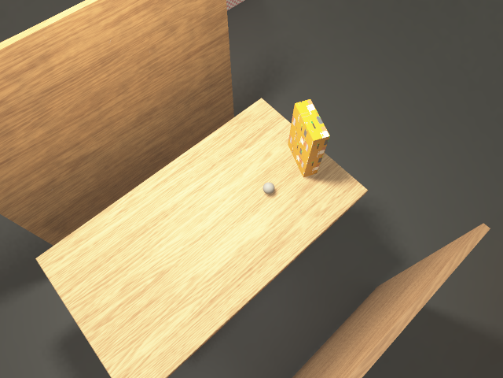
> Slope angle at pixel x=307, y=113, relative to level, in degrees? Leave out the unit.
0
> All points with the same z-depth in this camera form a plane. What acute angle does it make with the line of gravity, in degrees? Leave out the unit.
64
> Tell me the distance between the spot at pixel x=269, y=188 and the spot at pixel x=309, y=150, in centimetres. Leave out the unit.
18.5
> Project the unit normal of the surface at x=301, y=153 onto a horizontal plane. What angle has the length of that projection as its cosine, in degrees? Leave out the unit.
0
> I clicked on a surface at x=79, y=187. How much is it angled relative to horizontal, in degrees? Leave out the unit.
90
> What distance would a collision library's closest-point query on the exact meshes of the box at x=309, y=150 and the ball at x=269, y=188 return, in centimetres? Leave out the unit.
11.1
